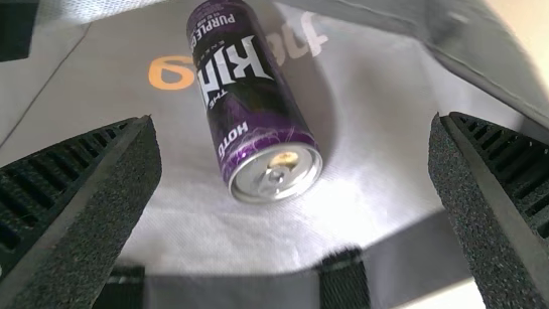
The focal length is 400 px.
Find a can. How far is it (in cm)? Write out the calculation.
Location: (247, 96)
Endpoints: (207, 113), (287, 86)
Apparent size = √((287 - 207)² + (113 - 86)²) = 84 px
Actual size ≈ 5.4 cm
Distance = focal length × actual size / apparent size = 400 × 5.4 / 84 = 25.7 cm
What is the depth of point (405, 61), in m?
0.34
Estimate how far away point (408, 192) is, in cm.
29.5
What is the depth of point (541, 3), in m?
0.34
